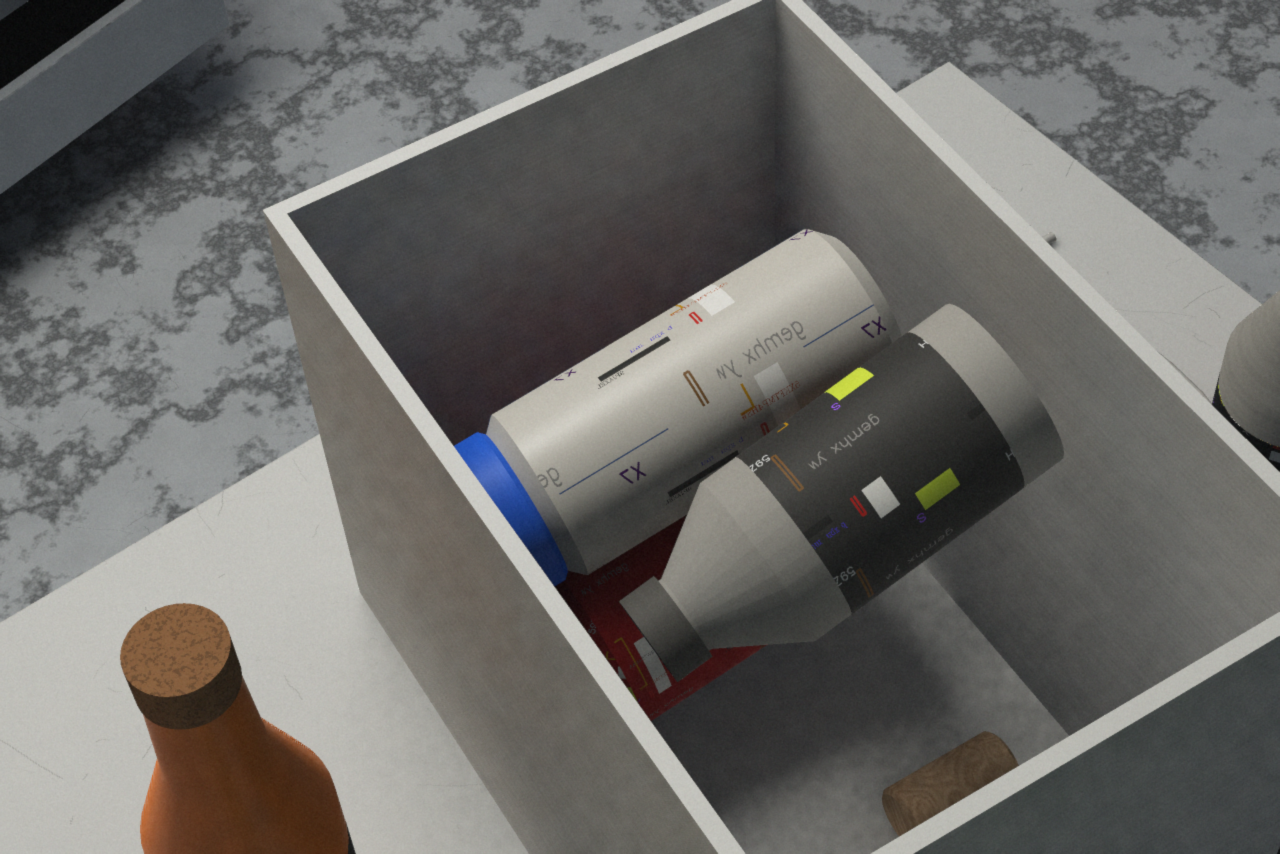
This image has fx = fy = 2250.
Does the camera see point (513, 93) from a shorter distance than point (931, 666)?
a: No
b: Yes
Answer:
a: No
Does the camera see the bottle near (848, 495) from a shorter distance than the cylinder near (946, 781)?
a: No
b: Yes
Answer:
b: Yes
Does the camera see the jar near (676, 402) from a shorter distance than point (940, 733)?
a: No
b: Yes
Answer:
b: Yes
Does the camera see point (491, 152) from a shorter distance than point (29, 212)?
a: No
b: Yes
Answer:
b: Yes
